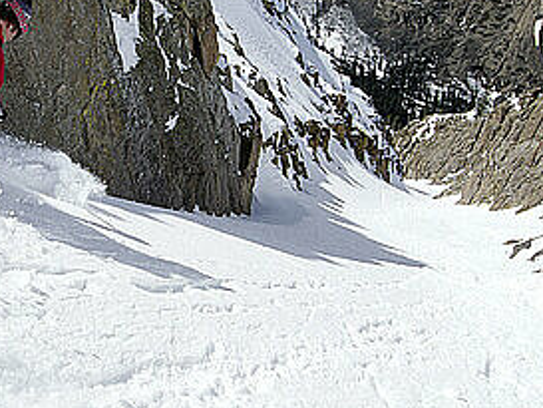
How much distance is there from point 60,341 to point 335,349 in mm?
2104

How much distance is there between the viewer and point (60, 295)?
3.50 metres

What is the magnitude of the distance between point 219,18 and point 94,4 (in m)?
39.1

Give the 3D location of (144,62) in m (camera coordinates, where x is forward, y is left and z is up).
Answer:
(12.45, 2.87, 3.15)

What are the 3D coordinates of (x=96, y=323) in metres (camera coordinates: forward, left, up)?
(3.32, 1.05, -0.71)

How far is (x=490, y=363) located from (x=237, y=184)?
41.6 feet

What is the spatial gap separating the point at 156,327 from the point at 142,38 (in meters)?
10.3

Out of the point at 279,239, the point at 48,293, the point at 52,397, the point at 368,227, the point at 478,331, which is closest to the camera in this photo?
the point at 52,397

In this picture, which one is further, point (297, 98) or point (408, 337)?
point (297, 98)

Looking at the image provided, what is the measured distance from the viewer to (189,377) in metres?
3.14

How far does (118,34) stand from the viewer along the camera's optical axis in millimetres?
11554

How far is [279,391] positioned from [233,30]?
46.2m

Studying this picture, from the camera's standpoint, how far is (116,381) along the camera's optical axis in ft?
9.28

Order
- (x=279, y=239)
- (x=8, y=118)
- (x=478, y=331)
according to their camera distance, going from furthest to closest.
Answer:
(x=279, y=239)
(x=8, y=118)
(x=478, y=331)

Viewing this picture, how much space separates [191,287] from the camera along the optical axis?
4.68m

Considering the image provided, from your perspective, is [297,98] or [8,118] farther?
[297,98]

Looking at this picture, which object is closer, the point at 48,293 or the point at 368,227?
the point at 48,293

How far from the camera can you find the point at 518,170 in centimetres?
3736

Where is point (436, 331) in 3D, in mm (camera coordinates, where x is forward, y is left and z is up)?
(5797, -1501, -1199)

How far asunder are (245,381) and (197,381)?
31 cm

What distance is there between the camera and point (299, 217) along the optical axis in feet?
67.0

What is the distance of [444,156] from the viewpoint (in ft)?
253

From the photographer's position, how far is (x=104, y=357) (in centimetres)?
299
